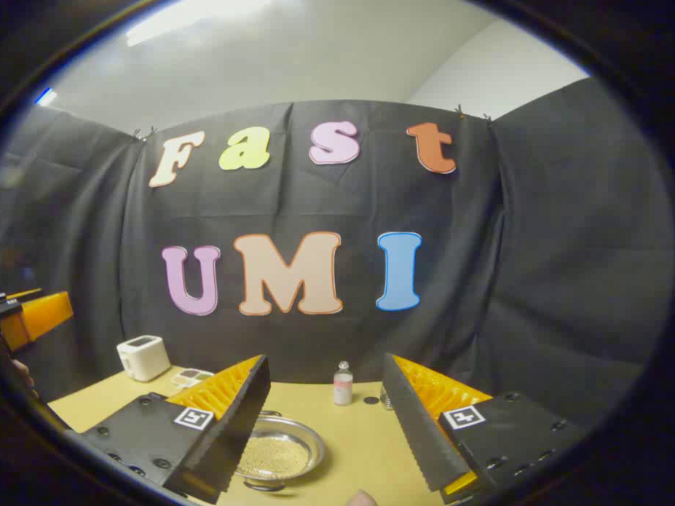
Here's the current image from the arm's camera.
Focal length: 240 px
Please tell me the depth of the surface at 251,192 as seen from the camera.
[1] 0.795 m
[2] 1.561 m
[3] 0.405 m
[4] 3.064 m
1
Could you check if the surface at 252,309 is closer to the camera than 2 m?
[1] Yes
[2] No
1
Tell me how far into the scene the surface at 277,138 sits, measured from the camera.
[1] 1.236 m
[2] 0.807 m
[3] 2.898 m
[4] 1.893 m
2
